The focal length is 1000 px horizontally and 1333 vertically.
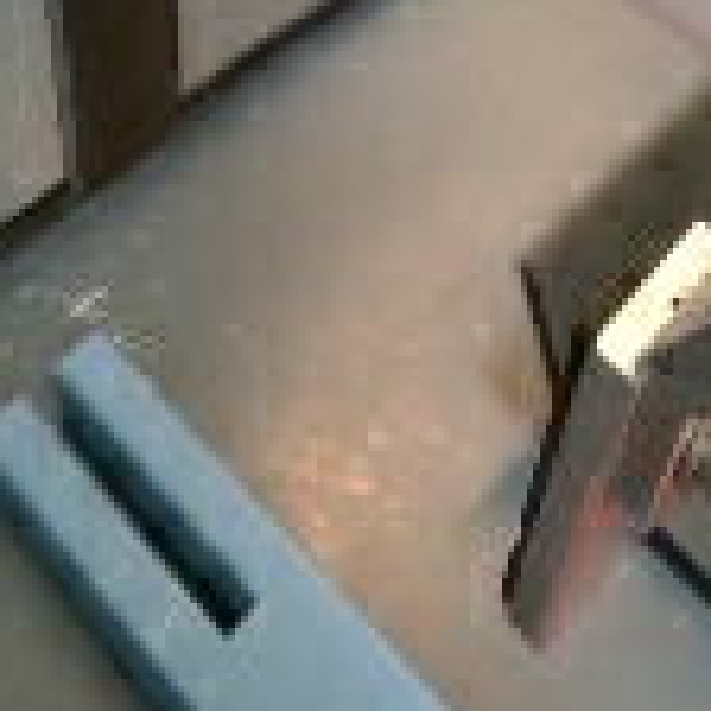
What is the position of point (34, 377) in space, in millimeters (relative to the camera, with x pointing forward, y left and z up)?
(267, 88, -4)

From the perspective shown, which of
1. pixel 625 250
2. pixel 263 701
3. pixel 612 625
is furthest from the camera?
pixel 625 250

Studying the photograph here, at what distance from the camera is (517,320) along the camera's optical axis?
11.63 inches

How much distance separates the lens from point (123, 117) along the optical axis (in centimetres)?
16.1

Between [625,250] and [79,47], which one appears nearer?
[79,47]

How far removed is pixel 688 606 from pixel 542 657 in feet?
0.130

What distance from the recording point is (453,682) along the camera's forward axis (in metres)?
0.231

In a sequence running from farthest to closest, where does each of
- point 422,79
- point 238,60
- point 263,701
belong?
point 422,79 → point 238,60 → point 263,701

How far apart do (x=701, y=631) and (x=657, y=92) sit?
0.163 metres

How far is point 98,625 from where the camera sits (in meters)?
0.223

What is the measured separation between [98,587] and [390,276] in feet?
0.396

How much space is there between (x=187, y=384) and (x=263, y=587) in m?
0.065

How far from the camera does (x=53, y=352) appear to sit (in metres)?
0.272

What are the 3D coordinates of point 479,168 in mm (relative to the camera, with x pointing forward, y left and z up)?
(329, -38, 43)

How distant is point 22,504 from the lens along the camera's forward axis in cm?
23.0

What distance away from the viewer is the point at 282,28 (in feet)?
1.119

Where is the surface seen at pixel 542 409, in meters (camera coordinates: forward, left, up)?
(0.278, -0.050, -0.012)

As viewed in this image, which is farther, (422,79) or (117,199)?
(422,79)

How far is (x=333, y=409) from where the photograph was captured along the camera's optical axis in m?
0.271

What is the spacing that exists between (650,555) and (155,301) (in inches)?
5.66

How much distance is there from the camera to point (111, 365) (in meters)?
0.252

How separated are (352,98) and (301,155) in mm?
29

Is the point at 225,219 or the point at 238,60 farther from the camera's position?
the point at 238,60
